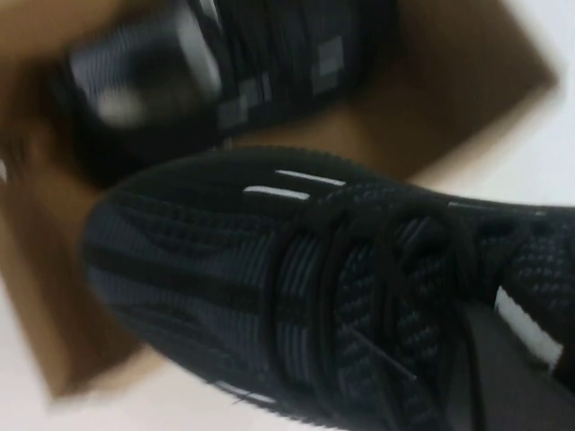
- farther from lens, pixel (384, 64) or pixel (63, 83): Pixel (384, 64).
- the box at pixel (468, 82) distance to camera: 14.4 in.
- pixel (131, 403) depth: 15.2 in.
